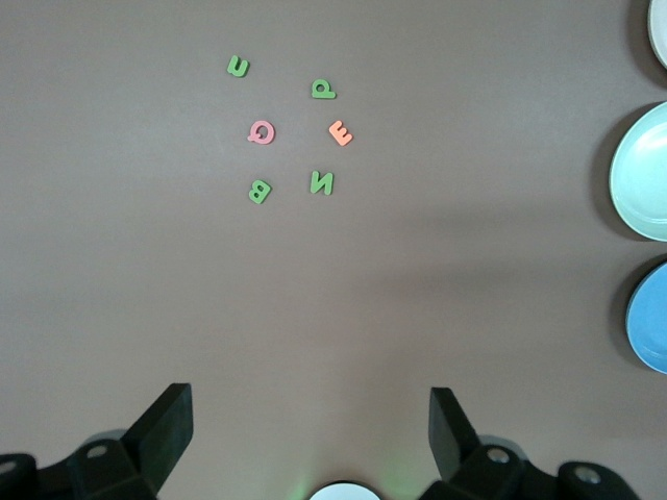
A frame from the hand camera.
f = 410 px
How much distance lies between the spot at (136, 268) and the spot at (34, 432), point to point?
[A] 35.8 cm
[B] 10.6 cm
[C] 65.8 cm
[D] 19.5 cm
[A] 35.8 cm
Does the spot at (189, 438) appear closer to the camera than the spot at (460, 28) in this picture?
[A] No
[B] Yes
[B] Yes
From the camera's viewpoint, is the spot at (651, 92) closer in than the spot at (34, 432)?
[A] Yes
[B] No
[A] Yes
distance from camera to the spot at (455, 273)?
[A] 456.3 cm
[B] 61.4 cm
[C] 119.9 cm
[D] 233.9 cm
[B] 61.4 cm
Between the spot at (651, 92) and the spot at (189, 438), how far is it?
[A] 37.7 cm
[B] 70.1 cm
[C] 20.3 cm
[B] 70.1 cm
